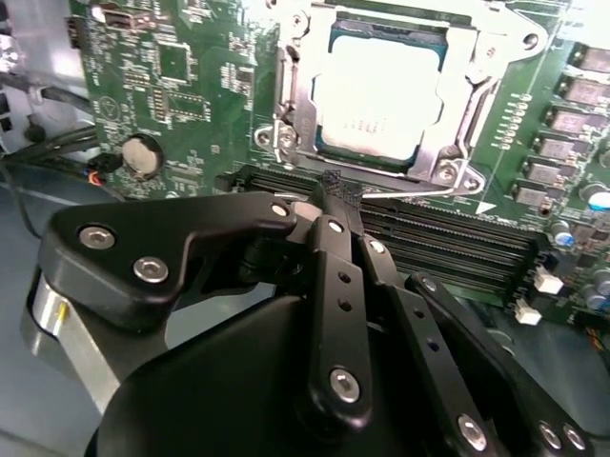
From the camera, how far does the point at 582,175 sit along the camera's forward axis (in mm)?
146

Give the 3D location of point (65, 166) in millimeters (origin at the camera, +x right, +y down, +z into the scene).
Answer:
(-154, -39, 243)

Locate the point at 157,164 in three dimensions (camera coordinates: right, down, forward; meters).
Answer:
(-0.076, -0.032, 0.196)

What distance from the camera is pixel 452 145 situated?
14.9 cm

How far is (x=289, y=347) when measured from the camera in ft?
0.249

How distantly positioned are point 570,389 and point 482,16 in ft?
0.499

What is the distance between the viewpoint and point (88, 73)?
185 millimetres

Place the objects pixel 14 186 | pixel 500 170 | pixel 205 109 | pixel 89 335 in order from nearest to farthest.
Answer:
pixel 89 335, pixel 500 170, pixel 205 109, pixel 14 186

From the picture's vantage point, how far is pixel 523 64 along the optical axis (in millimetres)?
132

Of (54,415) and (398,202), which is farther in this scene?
(398,202)

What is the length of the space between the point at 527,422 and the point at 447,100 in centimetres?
10.8

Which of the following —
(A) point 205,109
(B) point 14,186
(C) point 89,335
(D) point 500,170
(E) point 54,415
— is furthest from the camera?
(B) point 14,186

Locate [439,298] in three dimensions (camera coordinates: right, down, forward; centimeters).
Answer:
(4.0, 2.1, 11.2)

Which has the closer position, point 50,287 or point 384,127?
point 50,287

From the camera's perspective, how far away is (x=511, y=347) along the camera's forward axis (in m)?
0.173

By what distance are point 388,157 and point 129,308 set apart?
12.0cm

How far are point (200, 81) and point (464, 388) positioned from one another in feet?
0.517

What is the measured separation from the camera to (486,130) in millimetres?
147

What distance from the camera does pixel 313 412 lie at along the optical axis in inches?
2.37

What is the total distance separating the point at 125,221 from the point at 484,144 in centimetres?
13.4

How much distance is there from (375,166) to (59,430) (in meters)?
0.151

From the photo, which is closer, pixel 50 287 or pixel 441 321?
pixel 50 287

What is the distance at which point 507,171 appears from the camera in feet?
0.503
